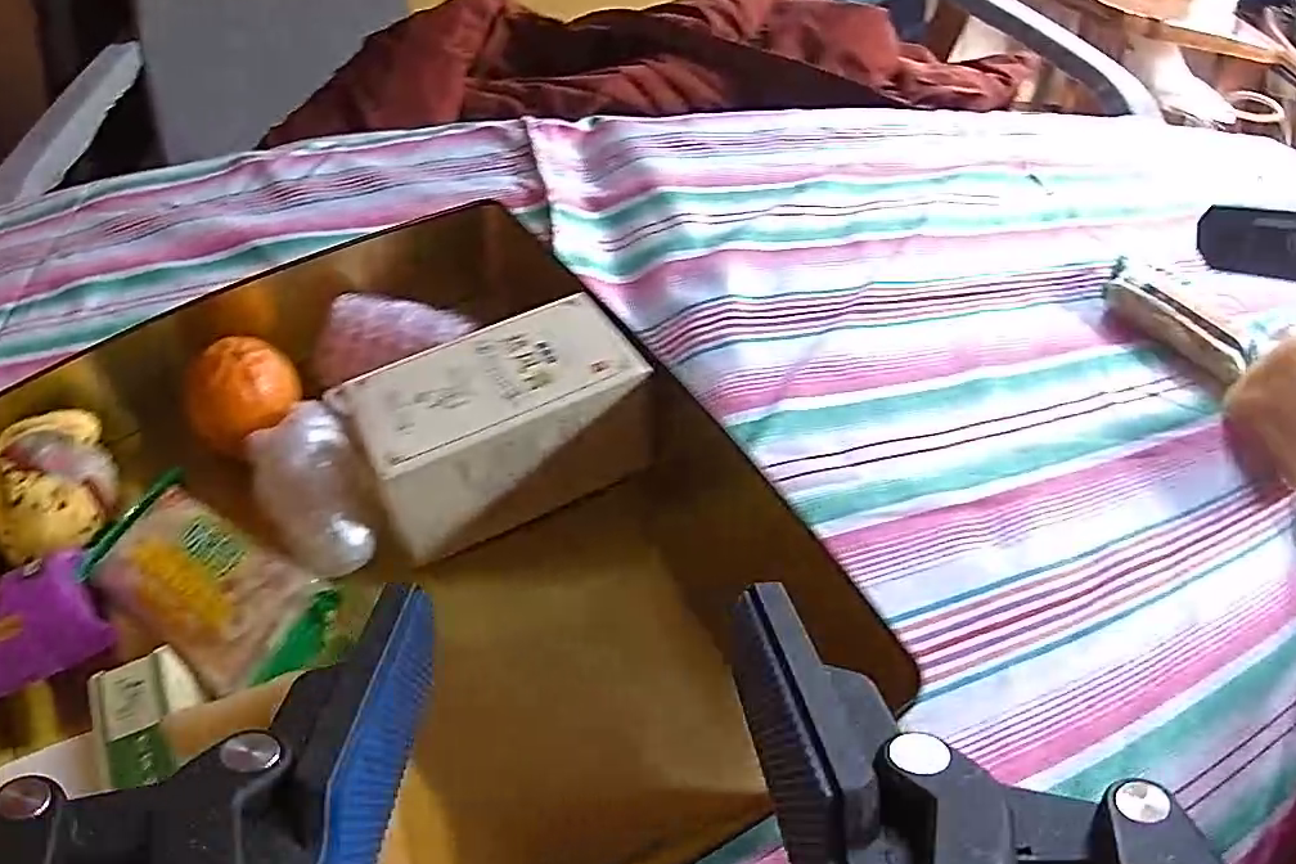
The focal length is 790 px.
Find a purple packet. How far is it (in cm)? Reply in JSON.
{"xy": [41, 629], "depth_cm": 21.9}
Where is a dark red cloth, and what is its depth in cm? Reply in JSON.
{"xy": [664, 46], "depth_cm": 62.1}
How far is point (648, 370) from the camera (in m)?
0.26
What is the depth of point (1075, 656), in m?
0.23
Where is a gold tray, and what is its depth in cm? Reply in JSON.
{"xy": [601, 625], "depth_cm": 25.6}
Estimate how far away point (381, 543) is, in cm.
27.4
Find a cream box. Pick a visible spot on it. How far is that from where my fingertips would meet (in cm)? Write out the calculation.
Where the fingertips would meet: pixel (580, 596), depth ~ 13.1 cm
Cream box: pixel (504, 412), depth ~ 25.5 cm
Forward = object depth - fingertip depth = 25.5 - 13.1 = 12.4 cm
Right of the fingertips ~ -2.5 cm
Down from the fingertips ~ -2.8 cm
Distance = sqrt(forward**2 + right**2 + down**2) = sqrt(12.4**2 + (-2.5)**2 + (-2.8)**2) = 13.0 cm
